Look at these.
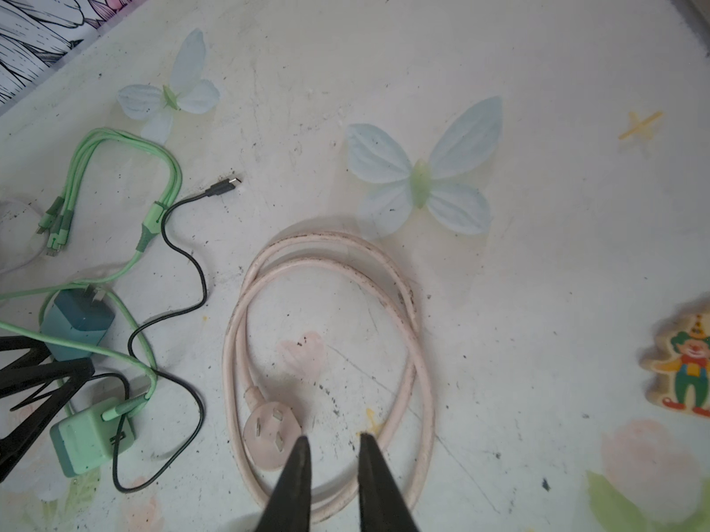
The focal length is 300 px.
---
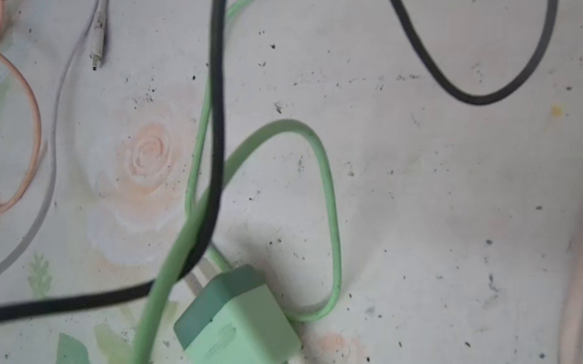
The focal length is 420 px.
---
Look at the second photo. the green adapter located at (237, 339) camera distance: 184 mm
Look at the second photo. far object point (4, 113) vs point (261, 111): Point (4, 113)
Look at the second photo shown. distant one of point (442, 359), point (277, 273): Point (277, 273)
